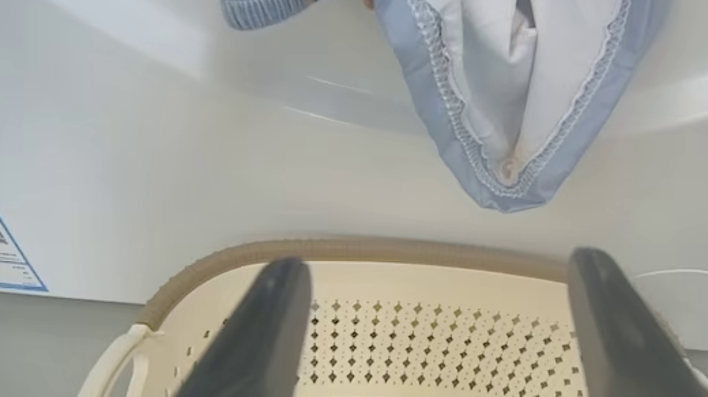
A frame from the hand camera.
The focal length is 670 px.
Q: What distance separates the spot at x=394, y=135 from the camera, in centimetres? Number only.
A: 30
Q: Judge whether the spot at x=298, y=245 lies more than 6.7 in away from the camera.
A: yes
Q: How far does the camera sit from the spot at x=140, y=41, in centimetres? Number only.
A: 28
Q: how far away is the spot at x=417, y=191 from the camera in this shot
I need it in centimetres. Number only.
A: 34
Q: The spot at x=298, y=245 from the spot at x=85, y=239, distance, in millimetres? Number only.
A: 126
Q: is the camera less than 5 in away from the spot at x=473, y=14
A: no
